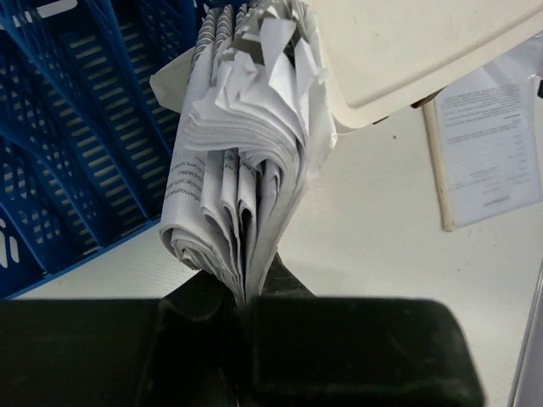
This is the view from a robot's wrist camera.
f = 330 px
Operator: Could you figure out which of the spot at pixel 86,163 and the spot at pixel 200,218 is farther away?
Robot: the spot at pixel 86,163
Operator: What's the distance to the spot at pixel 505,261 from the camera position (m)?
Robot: 0.618 m
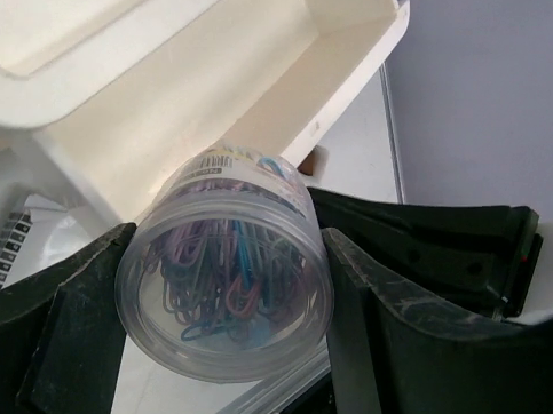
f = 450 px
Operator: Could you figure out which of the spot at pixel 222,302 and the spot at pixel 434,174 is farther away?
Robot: the spot at pixel 434,174
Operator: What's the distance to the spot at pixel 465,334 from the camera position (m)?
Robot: 0.064 m
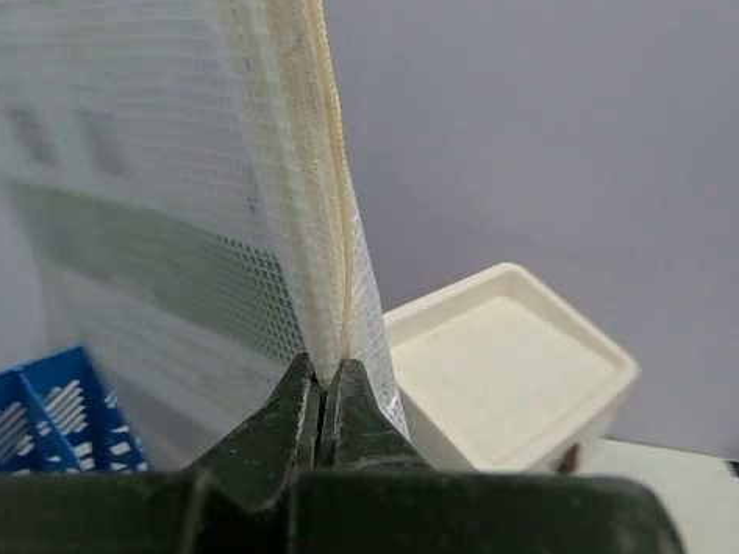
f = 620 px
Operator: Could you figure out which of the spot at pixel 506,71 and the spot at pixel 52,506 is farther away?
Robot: the spot at pixel 506,71
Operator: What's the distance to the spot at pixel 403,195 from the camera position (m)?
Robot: 0.734 m
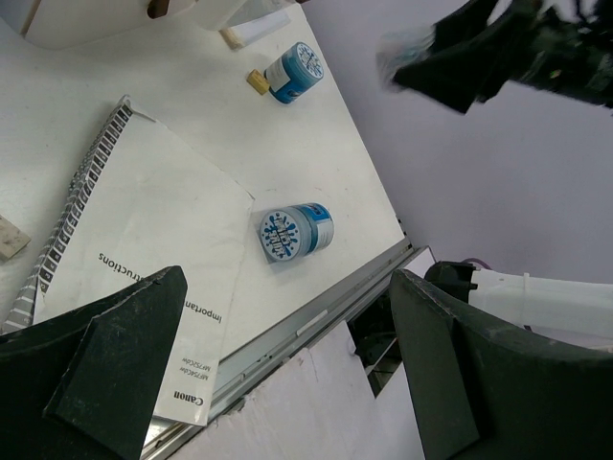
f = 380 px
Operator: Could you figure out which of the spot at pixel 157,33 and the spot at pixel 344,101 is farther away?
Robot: the spot at pixel 344,101
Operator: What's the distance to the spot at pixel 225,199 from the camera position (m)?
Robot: 0.424 m
